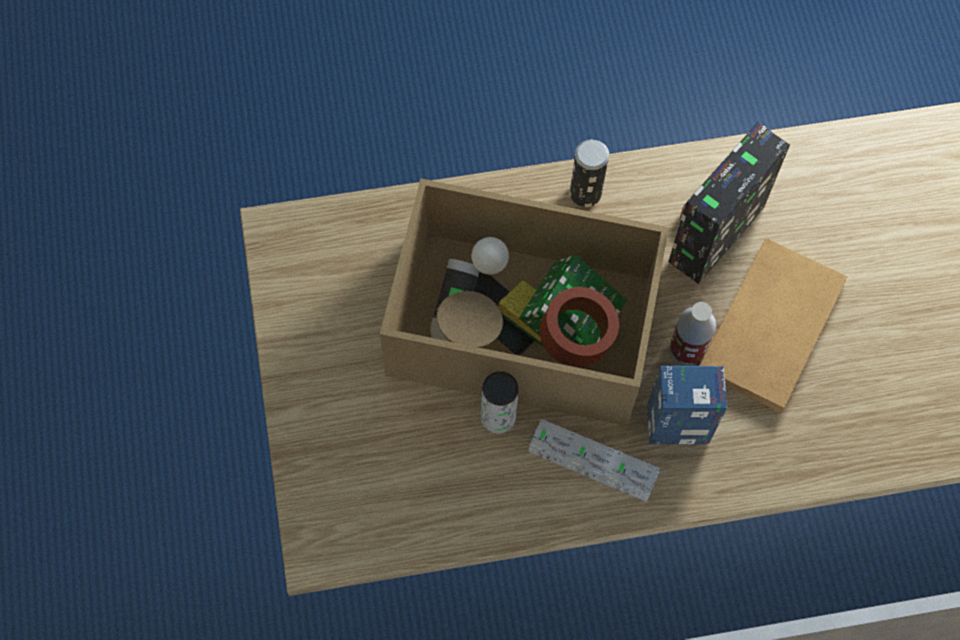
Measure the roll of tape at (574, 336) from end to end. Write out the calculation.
Physical span ≈ 11.6 cm
Opposite edges: (562, 362), (597, 292)
Span in the image = √((597 - 562)² + (362 - 292)²) = 78 px
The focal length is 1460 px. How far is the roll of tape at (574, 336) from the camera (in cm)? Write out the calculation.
Depth = focal length · physical span / span in the image = 1460 · 11.6 / 78 = 217.1 cm
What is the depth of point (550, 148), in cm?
327.5
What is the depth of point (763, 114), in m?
3.317
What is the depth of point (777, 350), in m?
2.261
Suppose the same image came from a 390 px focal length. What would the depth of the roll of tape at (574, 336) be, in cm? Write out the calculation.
Depth = focal length · physical span / span in the image = 390 · 11.6 / 78 = 58.0 cm
